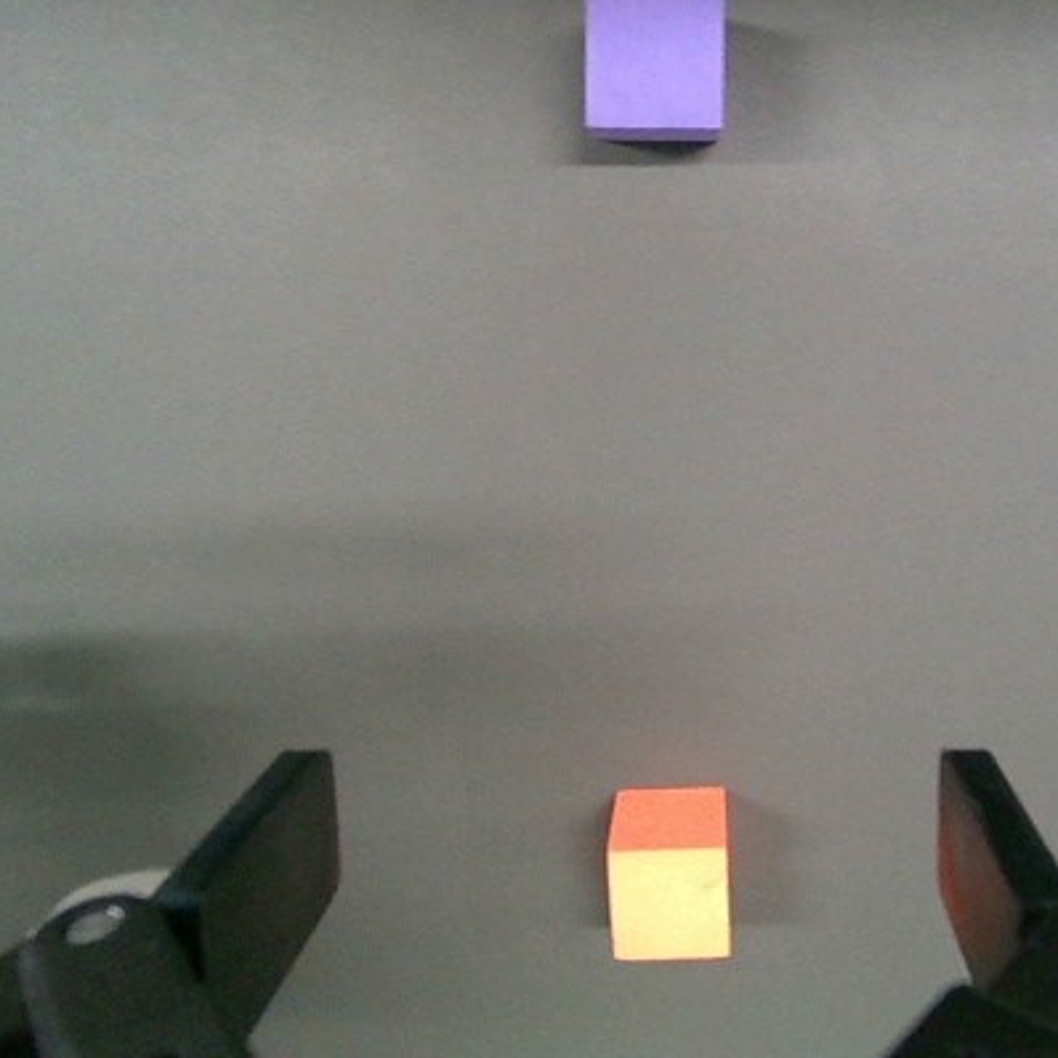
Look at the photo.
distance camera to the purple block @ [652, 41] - 451 millimetres
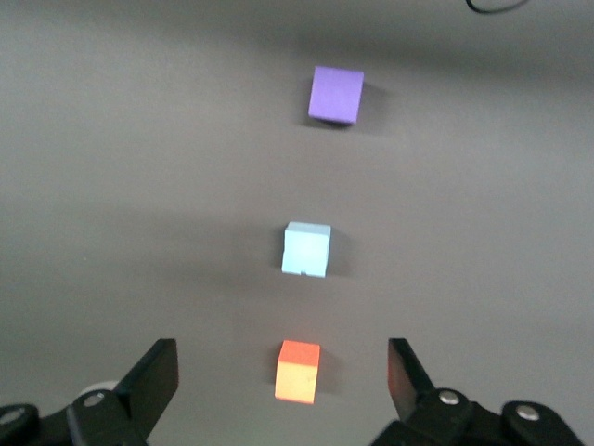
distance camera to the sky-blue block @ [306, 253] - 487 millimetres
